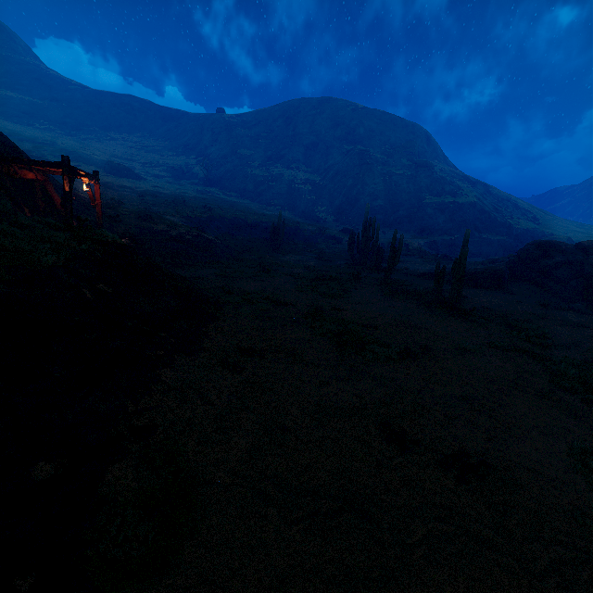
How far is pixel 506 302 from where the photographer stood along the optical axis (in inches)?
672

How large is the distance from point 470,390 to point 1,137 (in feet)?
77.1

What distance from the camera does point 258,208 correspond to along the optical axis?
177 feet

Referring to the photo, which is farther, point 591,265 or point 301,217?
point 301,217

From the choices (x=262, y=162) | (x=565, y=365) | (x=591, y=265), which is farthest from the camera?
(x=262, y=162)

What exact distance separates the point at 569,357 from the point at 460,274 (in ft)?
16.8

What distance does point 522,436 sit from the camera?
5.61 metres

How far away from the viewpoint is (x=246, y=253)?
2617 centimetres

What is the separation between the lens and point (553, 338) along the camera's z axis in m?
11.6

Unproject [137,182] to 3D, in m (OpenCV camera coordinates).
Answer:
(-28.22, -20.32, 52.66)

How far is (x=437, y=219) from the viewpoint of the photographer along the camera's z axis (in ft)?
172

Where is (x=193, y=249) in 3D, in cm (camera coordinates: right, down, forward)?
(-738, -334, 2119)

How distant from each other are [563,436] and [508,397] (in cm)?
134

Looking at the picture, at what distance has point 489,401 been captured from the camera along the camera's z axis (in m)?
6.72

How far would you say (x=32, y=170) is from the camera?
13.8 m

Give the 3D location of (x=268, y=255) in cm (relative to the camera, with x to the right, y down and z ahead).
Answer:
(-256, -374, 2689)

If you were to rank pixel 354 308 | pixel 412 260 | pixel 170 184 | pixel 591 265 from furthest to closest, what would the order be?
pixel 170 184
pixel 412 260
pixel 591 265
pixel 354 308

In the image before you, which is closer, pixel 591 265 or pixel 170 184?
pixel 591 265

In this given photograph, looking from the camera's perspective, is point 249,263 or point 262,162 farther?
point 262,162

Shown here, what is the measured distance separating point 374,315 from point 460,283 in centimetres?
557

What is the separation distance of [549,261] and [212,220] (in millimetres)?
31591

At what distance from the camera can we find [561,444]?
18.0 feet

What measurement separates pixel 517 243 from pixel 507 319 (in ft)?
153
